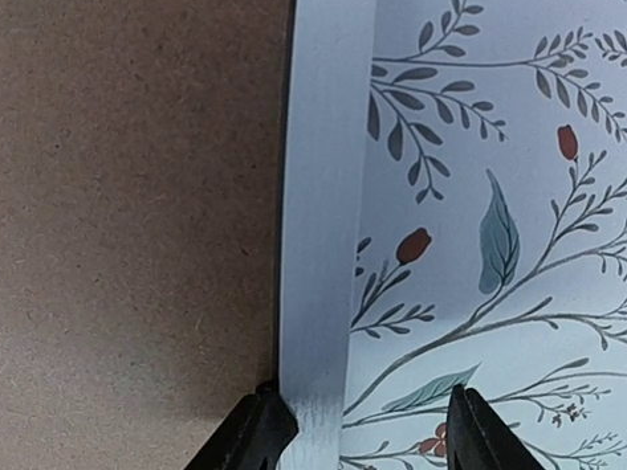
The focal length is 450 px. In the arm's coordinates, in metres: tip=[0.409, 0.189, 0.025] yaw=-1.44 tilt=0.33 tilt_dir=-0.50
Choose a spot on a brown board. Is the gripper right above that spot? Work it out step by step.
Brown board: at (105, 118)
Spot straight below the gripper: (355, 400)
Gap right in the picture ≈ -0.049 m
Gap up in the picture ≈ 0.068 m
Picture right, in the arm's axes = (cos(yaw), sin(yaw)) = (cos(-1.44), sin(-1.44)) = (0.130, -0.991)
Picture up, in the arm's axes = (-sin(yaw), cos(yaw)) = (0.991, 0.130)
Move = gap right × picture right + gap up × picture up = -0.049 × (0.130, -0.991) + 0.068 × (0.991, 0.130) = (0.061, 0.057) m
Goal = tip + move = (0.409, 0.189) + (0.061, 0.057) = (0.470, 0.246) m
Distance to move = √(0.061² + 0.057²) = 0.083 m
Lined up (within 0.02 m)? 0.083 ≥ 0.02, so no
